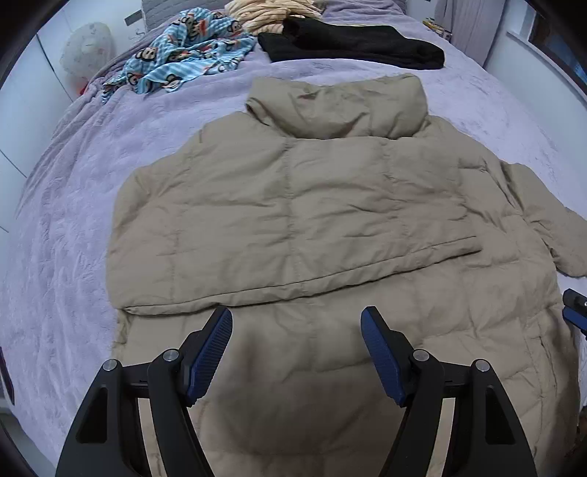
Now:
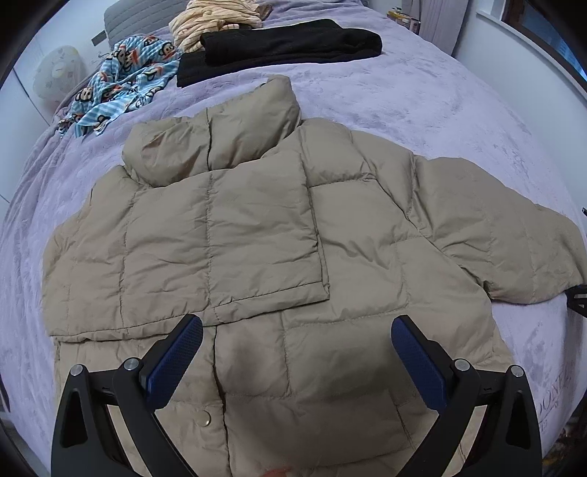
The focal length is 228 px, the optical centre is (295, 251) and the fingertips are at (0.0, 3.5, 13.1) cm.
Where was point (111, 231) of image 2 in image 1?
[262, 171]
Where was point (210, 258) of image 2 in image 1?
[396, 211]
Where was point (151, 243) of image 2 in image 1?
[333, 188]
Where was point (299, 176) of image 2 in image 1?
[455, 158]
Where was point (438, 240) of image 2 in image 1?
[526, 217]
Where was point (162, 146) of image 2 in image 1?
[319, 101]
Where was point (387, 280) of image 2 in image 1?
[508, 240]
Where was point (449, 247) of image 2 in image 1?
[532, 223]
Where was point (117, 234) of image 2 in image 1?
[275, 174]
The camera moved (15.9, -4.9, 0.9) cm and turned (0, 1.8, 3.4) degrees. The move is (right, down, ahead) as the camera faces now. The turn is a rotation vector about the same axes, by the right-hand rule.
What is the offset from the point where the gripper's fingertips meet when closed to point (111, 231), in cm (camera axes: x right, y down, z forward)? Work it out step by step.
Match in image 1: (262, 171)
Lens distortion: too large to triangulate
Depth by eye ≈ 18.2 cm
Right of the camera ≈ -19.6 cm
Down from the camera ≈ -2.1 cm
Offset = (right, down, depth) - fingertips = (-19.6, -2.1, 18.2) - (0.0, 3.5, 13.1) = (-19.6, -5.6, 5.1) cm
Would the fingertips close on that exact spot? no
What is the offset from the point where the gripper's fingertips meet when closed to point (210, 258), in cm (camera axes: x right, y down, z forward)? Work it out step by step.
Match in image 1: (396, 211)
Lens distortion: too large to triangulate
Depth by eye ≈ 18.2 cm
Right of the camera ≈ -7.2 cm
Down from the camera ≈ 0.6 cm
Offset = (right, down, depth) - fingertips = (-7.2, 0.6, 18.2) - (0.0, 3.5, 13.1) = (-7.2, -2.9, 5.1) cm
Would the fingertips close on that exact spot? no
